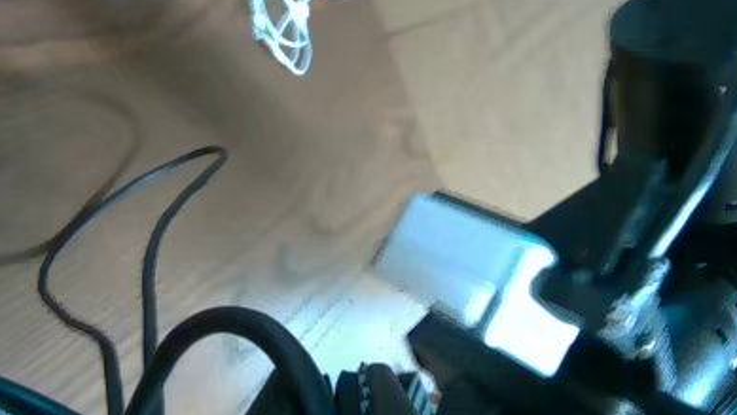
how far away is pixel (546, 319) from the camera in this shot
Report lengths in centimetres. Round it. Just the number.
14

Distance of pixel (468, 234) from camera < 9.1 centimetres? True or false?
False

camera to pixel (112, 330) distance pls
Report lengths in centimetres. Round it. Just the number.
35

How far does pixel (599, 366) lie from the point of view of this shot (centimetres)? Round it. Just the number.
18

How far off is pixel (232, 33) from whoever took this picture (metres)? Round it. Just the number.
0.53

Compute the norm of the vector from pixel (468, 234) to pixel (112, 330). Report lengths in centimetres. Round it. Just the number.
27

